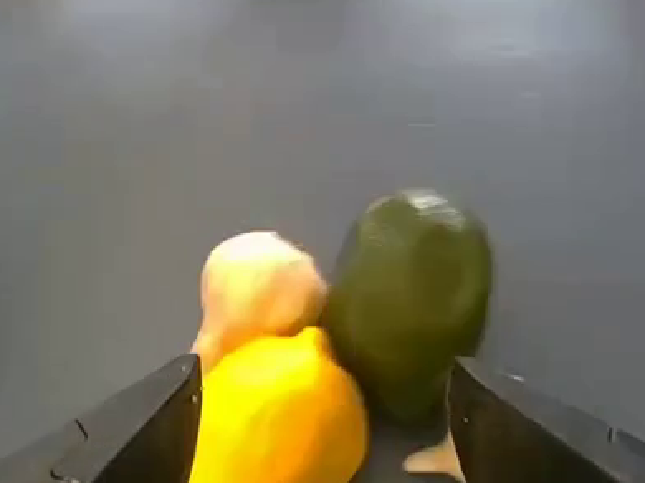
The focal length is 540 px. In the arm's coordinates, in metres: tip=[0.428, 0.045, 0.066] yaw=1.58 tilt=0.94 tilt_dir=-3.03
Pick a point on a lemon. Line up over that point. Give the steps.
Lemon: at (263, 445)
Where the gripper would land: (340, 438)
Error right in the picture: about -0.019 m
Error up in the picture: about -0.005 m
Picture right, in the arm's axes = (cos(yaw), sin(yaw)) = (cos(1.58), sin(1.58)) = (-0.009, 1.000)
Picture up, in the arm's axes = (-sin(yaw), cos(yaw)) = (-1.000, -0.009)
Move = error right * picture right + error up * picture up = -0.019 * (-0.009, 1.000) + (-0.005) * (-1.000, -0.009) = (0.005, -0.019) m
Target = tip + move = (0.428, 0.045) + (0.005, -0.019) = (0.433, 0.026) m
Length of the move = sqrt(0.005^2 + (-0.019)^2) = 0.01965 m
Lined up before the move (within 0.02 m)? 0.01965 < 0.02, so yes
